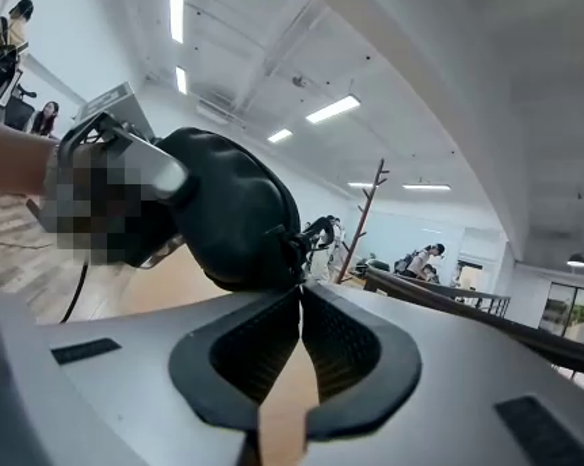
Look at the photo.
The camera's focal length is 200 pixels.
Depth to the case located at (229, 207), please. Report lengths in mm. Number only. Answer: 105
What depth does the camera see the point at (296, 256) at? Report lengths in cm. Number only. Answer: 10.1
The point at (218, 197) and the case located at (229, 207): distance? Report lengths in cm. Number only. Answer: 0.9
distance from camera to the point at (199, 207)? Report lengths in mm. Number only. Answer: 108
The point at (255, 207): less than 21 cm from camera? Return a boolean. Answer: true
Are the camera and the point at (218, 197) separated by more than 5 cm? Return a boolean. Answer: true
